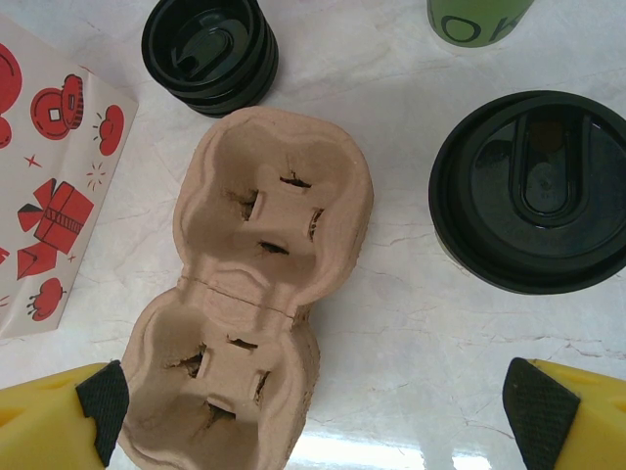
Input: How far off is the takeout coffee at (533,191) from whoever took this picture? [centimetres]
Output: about 15.6 cm
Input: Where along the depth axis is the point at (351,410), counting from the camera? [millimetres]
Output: about 273 mm
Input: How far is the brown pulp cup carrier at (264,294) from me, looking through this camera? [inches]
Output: about 8.1 in
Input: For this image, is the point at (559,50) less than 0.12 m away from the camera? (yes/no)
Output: no
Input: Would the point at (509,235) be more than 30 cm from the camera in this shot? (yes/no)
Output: no
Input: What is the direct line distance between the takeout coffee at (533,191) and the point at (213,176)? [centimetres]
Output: about 16.2 cm
